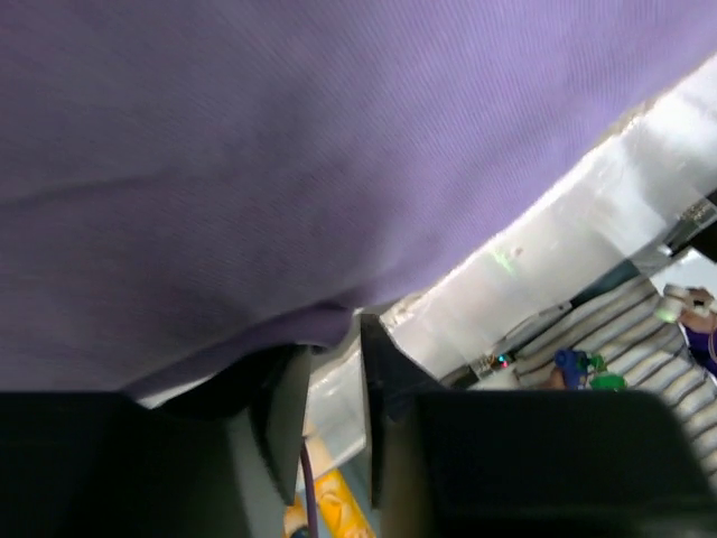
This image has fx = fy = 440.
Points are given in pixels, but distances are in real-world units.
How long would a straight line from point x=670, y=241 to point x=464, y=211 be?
My estimate is 84.1 cm.
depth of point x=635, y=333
84.2 cm from the camera.
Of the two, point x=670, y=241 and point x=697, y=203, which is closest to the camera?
It looks like point x=697, y=203 is nearer.
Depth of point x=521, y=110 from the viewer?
Somewhere near 8.2 cm.
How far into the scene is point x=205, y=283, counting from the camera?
Estimated at 8.1 cm.
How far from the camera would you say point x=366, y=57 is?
Around 6.2 cm.
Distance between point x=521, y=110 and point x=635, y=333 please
Best guess: 93.3 cm.
